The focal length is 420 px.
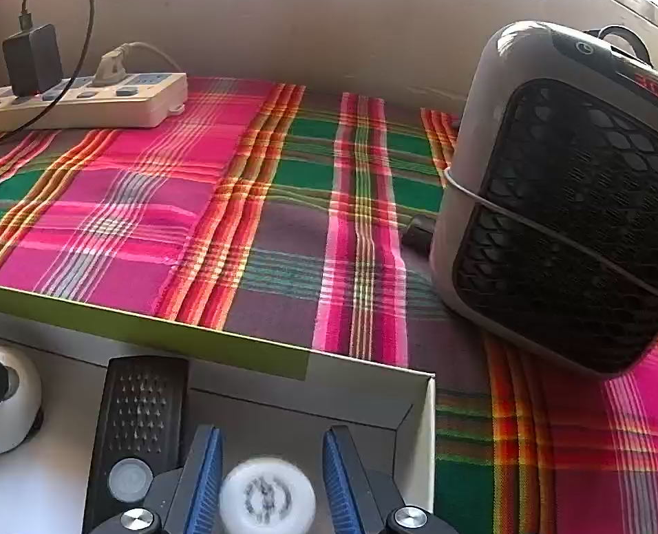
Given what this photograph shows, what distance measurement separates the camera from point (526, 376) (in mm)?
169

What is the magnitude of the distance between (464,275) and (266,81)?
0.352 metres

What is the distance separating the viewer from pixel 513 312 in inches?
6.37

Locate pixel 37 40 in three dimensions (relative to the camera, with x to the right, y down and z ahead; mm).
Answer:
(-250, -223, 279)

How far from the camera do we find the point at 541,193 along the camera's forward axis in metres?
0.134

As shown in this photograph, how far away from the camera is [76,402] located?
12.7cm

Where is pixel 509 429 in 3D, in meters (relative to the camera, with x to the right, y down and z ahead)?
(0.074, 0.061, 0.148)

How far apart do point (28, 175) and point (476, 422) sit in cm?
31.1

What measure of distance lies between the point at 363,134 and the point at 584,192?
0.225 meters

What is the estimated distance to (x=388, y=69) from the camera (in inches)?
16.08

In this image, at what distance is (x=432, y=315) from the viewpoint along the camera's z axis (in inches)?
7.33

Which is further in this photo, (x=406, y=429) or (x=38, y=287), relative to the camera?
(x=38, y=287)

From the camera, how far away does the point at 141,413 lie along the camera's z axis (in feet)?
0.353

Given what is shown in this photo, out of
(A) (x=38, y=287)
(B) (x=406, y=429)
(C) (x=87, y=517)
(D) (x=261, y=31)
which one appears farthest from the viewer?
(D) (x=261, y=31)

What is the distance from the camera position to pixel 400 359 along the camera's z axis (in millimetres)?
166

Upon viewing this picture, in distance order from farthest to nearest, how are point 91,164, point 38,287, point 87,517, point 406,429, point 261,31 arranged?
point 261,31 → point 91,164 → point 38,287 → point 406,429 → point 87,517

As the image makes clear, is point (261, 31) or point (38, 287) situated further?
point (261, 31)

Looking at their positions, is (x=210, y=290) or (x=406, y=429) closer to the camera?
(x=406, y=429)

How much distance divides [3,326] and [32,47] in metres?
0.301

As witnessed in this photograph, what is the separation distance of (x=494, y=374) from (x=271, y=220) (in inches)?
5.27

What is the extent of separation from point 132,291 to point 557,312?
179 mm

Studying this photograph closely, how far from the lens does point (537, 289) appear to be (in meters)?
0.151

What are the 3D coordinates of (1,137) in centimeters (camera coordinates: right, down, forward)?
(-28.8, -13.3, 28.8)
